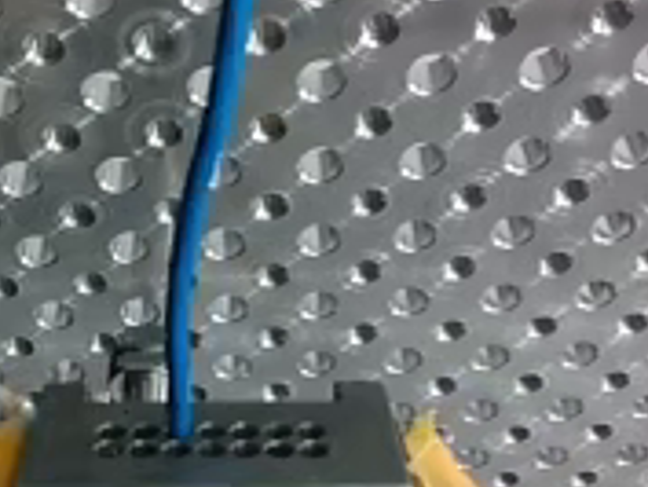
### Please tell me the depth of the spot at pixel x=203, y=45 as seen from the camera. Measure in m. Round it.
0.20 m.

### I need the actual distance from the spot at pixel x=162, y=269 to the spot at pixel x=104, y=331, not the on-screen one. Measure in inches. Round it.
1 in.

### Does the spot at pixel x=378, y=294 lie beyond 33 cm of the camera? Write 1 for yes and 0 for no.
0

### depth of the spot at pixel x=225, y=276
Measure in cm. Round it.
24 cm.

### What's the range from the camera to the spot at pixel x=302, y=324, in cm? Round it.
25 cm.

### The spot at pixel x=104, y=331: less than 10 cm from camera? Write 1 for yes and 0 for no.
0

